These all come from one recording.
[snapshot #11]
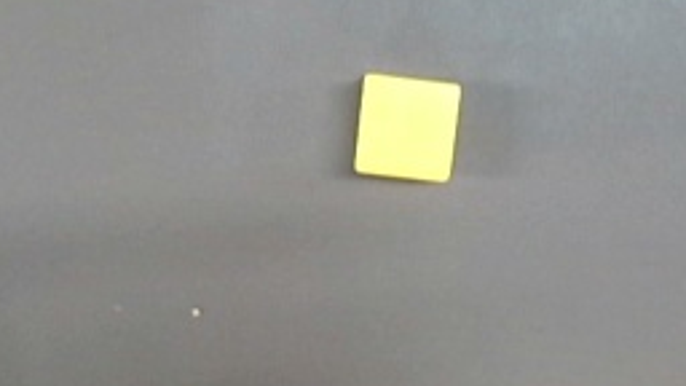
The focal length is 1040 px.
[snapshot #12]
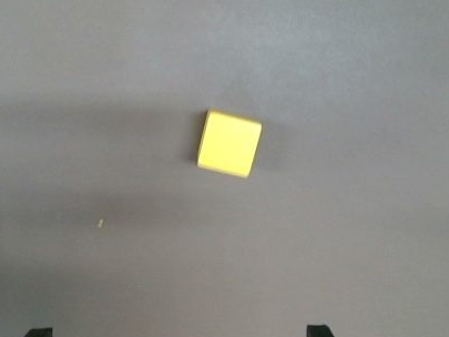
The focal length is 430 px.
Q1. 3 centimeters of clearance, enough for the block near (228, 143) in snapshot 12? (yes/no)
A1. No

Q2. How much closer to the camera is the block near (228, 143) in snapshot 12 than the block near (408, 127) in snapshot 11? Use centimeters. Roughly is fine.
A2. 14 centimeters

